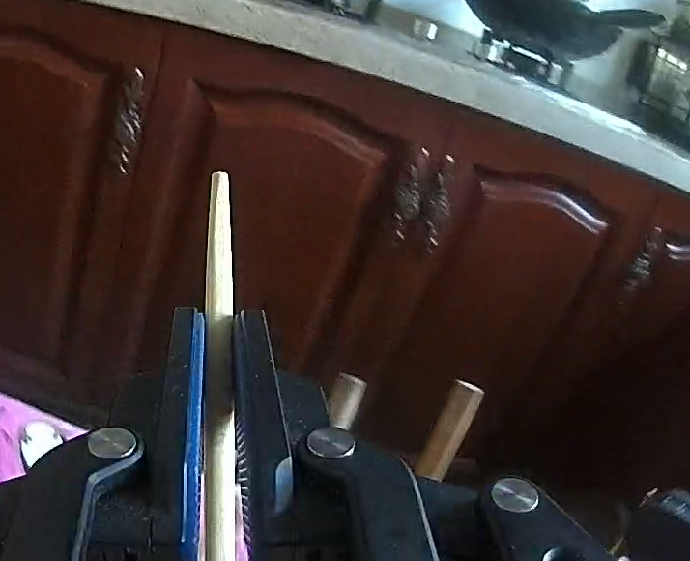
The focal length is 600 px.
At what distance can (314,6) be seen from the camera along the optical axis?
86.1cm

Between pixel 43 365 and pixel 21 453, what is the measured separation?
27.60 inches

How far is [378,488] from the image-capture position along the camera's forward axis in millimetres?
75

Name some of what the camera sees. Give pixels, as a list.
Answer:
- chopstick [217,425]

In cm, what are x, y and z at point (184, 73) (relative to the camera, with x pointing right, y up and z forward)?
(-20.0, 26.2, 70.1)

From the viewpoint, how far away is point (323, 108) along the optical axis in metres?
0.748

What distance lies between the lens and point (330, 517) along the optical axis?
0.076 metres

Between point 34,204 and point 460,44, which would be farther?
point 460,44

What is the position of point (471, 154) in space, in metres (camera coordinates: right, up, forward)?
(0.178, 0.167, 0.800)

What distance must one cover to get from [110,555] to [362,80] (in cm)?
72.9

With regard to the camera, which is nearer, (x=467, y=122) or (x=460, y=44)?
(x=467, y=122)

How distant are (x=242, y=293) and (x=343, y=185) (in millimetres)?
221

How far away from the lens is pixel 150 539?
0.068 metres

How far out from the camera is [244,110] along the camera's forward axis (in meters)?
0.736

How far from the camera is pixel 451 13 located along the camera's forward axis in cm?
121.2

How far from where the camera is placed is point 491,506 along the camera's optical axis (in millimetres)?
73

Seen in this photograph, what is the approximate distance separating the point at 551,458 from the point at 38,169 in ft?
3.505

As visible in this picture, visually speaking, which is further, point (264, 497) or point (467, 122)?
point (467, 122)
